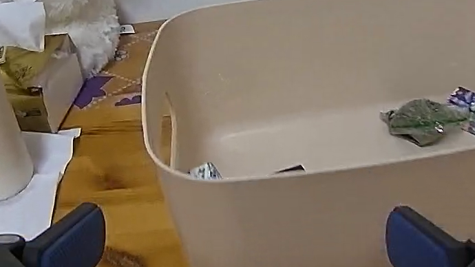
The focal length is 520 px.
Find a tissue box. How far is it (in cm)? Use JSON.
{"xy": [41, 79], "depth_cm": 44.5}
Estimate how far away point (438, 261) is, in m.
0.108
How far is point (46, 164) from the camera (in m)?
0.420
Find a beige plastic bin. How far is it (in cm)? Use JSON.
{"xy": [279, 82], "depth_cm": 42.4}
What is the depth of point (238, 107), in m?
0.428
